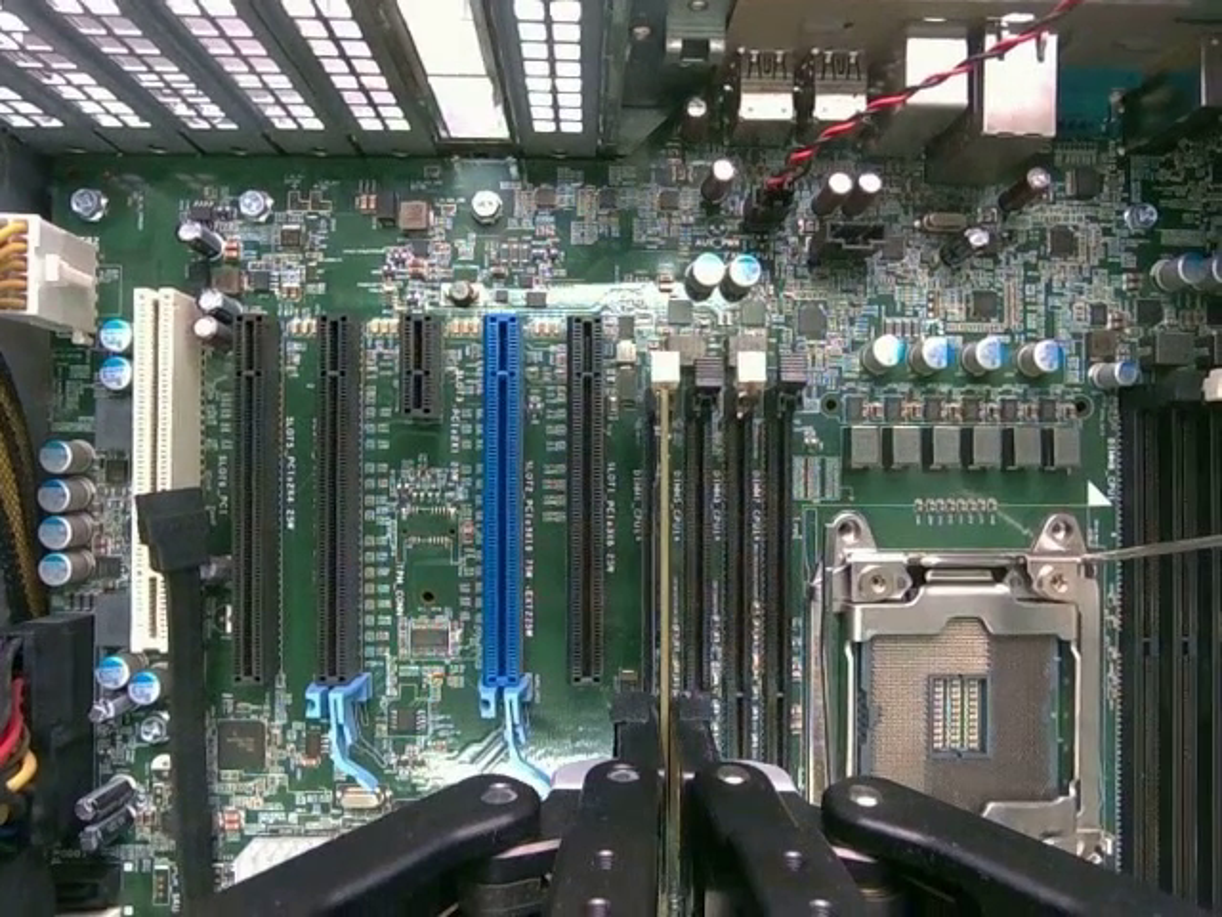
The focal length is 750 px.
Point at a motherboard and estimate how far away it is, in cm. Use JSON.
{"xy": [506, 419], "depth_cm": 18.4}
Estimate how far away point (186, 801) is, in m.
0.180
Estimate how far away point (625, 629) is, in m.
0.191
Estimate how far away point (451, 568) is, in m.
0.191
